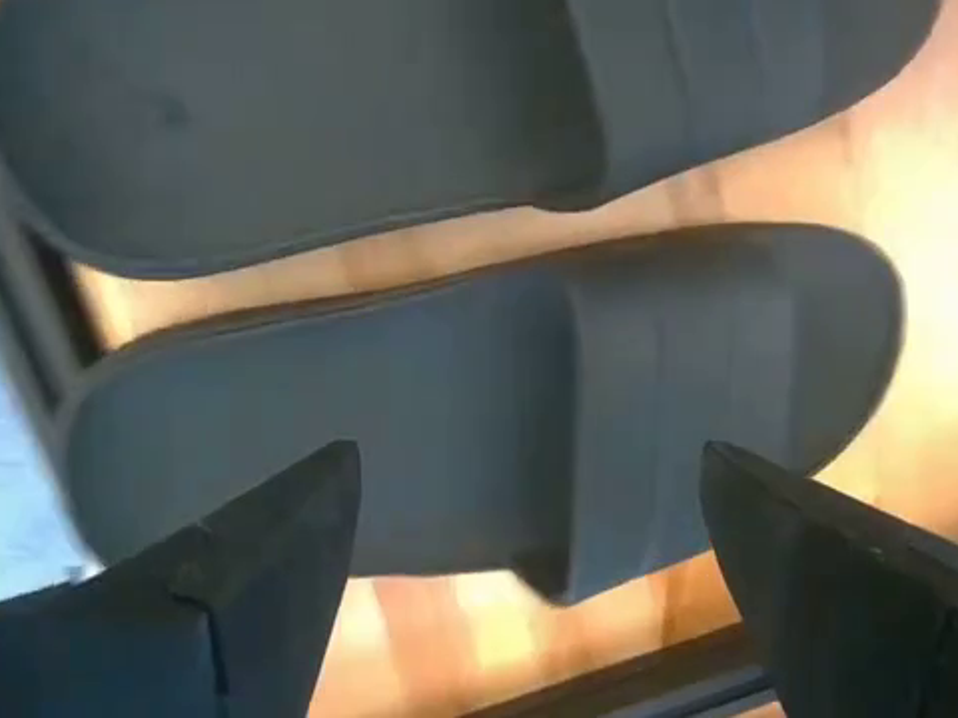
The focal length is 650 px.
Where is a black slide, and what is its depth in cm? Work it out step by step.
Pixel: (531, 385)
Endpoints: (75, 522), (892, 363)
Size in the image = √((892 - 75)² + (522 - 363)²) = 832 px
Real size ≈ 26.3 cm
Distance = focal length · real size / size in the image = 650 · 26.3 / 832 = 20.5 cm
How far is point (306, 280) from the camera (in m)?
0.186
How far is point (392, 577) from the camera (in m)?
0.212
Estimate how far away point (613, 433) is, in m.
0.184
